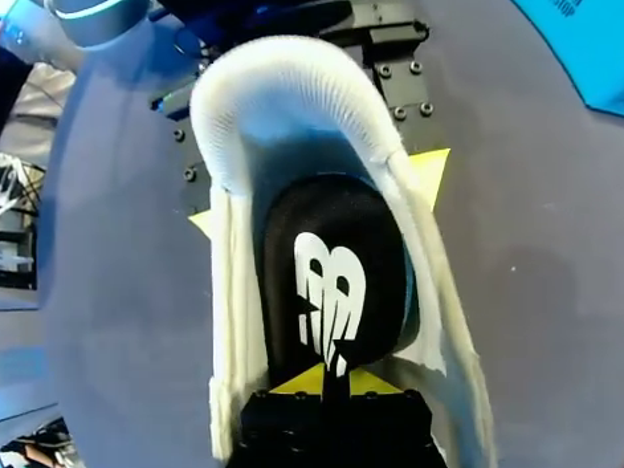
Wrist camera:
Q1. Quick one: depth of the spot at pixel (x=139, y=463)? Measure in mm.
A1. Roughly 161 mm.

Q2. Let me know the depth of the spot at pixel (x=293, y=279). Measure in mm.
A2. Somewhere near 102 mm.

Q3. Distance from camera to the spot at pixel (x=285, y=244): does it exceed 50 mm? Answer yes or no.
A3. Yes.

Q4. Work out how far the spot at pixel (x=130, y=361) is from the camera's viewpoint. Measure in mm.
A4. The camera is 177 mm from the spot at pixel (x=130, y=361).

Q5. Find the real distance, not the image one, between the spot at pixel (x=285, y=244) and the spot at pixel (x=343, y=37). Measure in mm.
A5. ~91 mm

